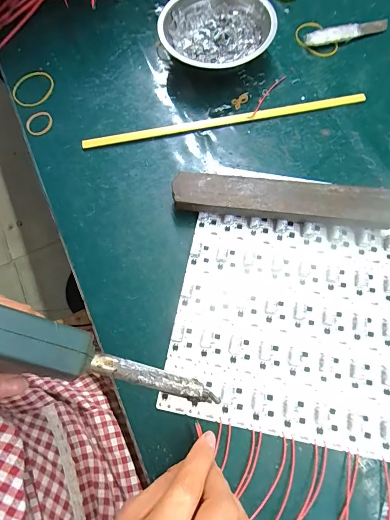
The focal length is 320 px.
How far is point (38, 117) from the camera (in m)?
0.362
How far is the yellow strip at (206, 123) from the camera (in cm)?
35.7
